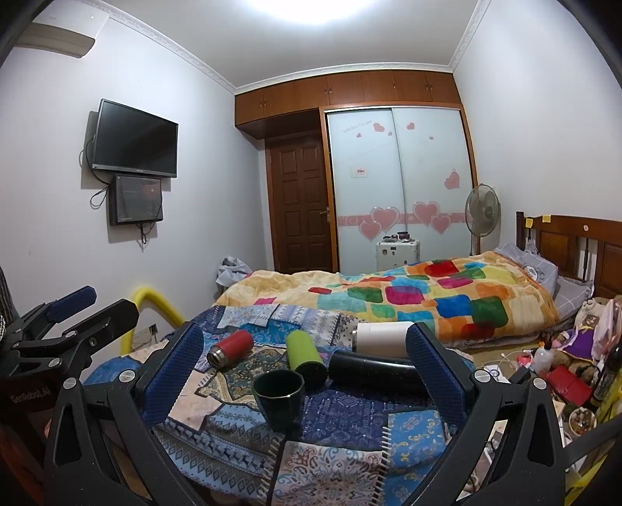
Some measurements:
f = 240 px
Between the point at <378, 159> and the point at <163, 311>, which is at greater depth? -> point at <378, 159>
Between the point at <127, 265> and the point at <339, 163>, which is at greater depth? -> point at <339, 163>
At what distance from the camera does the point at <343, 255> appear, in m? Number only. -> 2.42
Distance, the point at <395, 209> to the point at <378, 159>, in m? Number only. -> 0.53
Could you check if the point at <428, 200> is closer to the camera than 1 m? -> No.
